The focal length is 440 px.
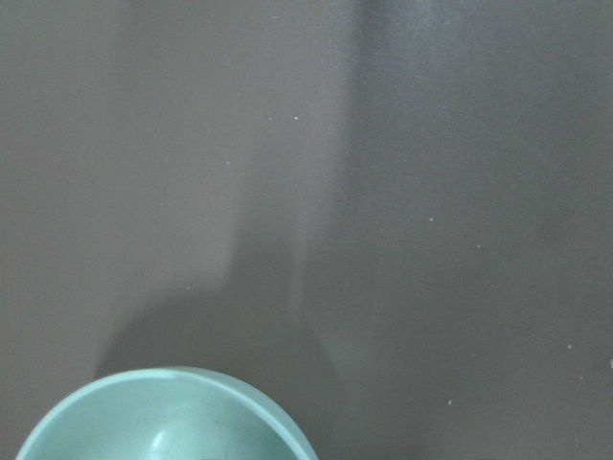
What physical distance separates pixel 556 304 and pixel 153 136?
0.212 meters

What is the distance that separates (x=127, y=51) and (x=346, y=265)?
162 mm

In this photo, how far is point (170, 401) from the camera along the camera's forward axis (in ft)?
0.690

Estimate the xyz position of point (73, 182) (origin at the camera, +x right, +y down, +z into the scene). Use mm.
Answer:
(-125, -25, 237)

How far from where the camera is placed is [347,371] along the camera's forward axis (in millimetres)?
211

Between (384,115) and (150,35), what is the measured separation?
131 millimetres

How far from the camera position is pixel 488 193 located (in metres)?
0.206

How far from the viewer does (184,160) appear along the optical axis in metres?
0.228

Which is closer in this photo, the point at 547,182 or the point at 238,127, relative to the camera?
the point at 547,182

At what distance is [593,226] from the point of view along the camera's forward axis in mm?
198

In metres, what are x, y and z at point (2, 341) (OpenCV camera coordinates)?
(-0.166, 0.061, 0.239)

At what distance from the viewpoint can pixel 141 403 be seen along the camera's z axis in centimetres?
20.5

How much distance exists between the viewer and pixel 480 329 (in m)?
0.203

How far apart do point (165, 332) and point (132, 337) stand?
18mm

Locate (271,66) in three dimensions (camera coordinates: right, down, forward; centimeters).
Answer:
(-1.8, -8.2, 22.4)

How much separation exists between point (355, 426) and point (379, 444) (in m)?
0.013

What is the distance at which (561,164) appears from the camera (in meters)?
0.201

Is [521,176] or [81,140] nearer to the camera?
[521,176]

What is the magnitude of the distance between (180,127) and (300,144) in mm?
64

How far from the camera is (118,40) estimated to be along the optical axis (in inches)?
9.32

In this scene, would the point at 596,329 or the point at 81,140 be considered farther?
the point at 81,140
